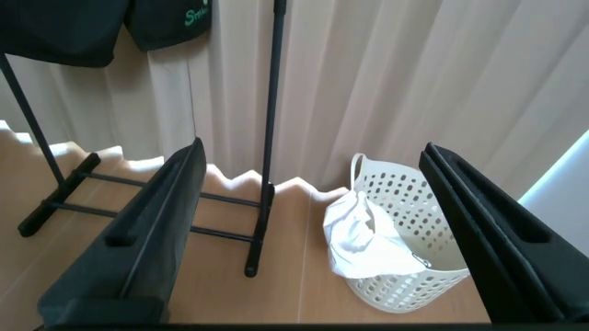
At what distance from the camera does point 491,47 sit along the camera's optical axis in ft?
2.74

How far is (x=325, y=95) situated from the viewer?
1005 millimetres

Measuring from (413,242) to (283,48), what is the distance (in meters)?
0.83

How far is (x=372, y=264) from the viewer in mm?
680

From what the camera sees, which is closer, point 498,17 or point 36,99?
point 498,17

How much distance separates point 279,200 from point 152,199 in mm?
1116

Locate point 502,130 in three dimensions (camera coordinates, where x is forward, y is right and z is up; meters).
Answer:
(1.030, 0.737, 0.128)

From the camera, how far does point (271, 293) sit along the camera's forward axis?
0.93 meters

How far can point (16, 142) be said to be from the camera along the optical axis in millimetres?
1282

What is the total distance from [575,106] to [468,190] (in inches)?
45.02

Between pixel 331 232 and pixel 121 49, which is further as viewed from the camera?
pixel 121 49

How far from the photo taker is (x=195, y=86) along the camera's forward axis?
1032 mm

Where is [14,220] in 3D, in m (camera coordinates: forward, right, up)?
(0.996, -0.965, -0.187)

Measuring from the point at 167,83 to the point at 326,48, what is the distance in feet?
1.80

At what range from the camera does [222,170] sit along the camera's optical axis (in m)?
1.28

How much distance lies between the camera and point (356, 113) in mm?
1037

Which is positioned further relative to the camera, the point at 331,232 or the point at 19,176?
the point at 19,176

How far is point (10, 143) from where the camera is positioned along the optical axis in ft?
4.17

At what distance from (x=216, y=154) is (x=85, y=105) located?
52.4cm

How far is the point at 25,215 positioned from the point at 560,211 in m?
1.91

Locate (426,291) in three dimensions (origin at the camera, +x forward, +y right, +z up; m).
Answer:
(0.774, 0.352, -0.332)
